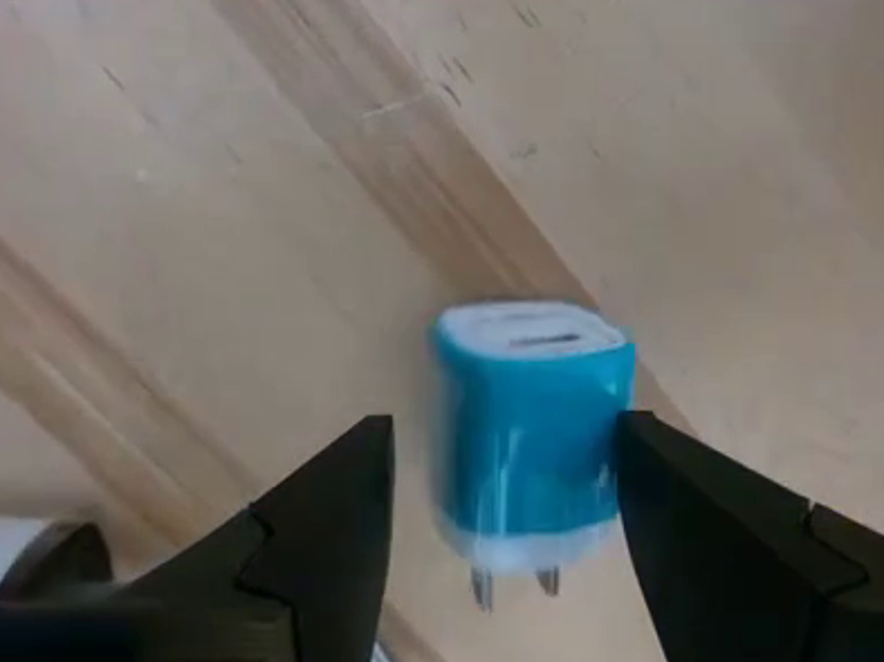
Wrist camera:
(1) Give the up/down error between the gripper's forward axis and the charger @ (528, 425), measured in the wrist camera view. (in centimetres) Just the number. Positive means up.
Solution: 0.5
